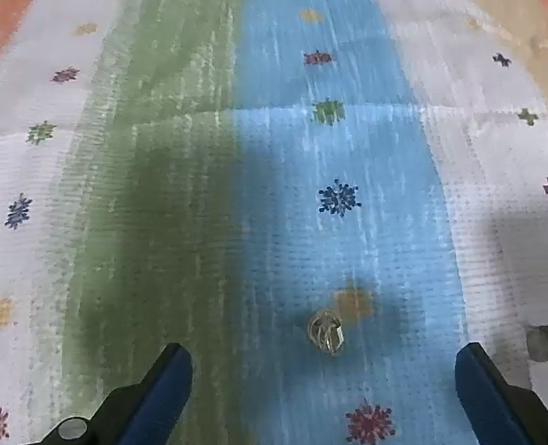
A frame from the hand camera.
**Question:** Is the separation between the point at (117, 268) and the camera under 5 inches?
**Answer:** nope

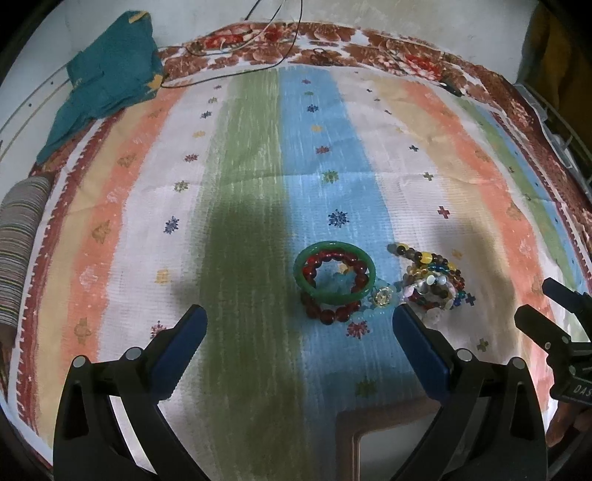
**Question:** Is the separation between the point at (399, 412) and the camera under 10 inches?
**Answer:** yep

